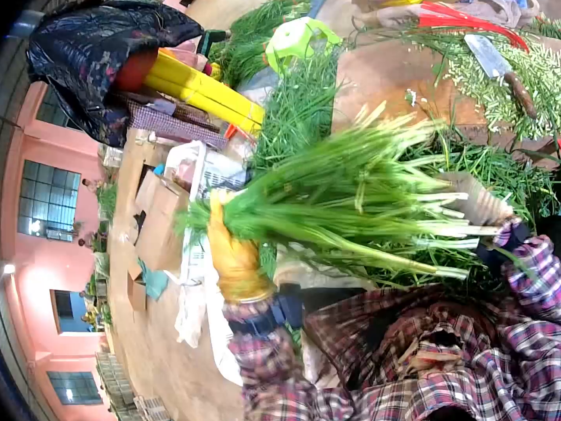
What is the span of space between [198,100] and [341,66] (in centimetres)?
59.9

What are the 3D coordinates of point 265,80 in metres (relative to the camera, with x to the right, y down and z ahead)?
(-0.126, -0.822, 1.382)

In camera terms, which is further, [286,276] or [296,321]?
[286,276]

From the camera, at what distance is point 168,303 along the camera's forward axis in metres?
1.744

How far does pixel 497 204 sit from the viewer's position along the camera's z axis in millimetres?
221

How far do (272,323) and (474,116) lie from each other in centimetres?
56.8

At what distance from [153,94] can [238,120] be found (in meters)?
0.449

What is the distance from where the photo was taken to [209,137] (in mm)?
925

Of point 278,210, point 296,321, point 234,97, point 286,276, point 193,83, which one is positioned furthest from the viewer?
point 234,97

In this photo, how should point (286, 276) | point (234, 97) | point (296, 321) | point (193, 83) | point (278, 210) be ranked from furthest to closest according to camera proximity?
point (234, 97), point (193, 83), point (286, 276), point (296, 321), point (278, 210)

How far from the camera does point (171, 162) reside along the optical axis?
1.229 meters

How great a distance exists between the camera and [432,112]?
42.5 centimetres

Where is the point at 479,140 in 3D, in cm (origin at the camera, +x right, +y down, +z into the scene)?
(44.7, -17.2, 39.8)

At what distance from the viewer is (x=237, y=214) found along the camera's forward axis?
290 millimetres

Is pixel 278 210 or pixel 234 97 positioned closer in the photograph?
pixel 278 210

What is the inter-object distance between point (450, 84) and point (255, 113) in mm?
894

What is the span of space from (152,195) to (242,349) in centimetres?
93.8

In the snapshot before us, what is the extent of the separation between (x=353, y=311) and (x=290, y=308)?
15.9 centimetres

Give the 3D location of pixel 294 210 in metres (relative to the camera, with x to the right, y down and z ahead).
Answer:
(0.015, 0.000, 0.260)

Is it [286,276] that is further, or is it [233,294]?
[286,276]

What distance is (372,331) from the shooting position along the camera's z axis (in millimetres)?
360

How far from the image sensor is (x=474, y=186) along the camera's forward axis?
244mm

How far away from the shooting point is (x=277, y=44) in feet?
3.228
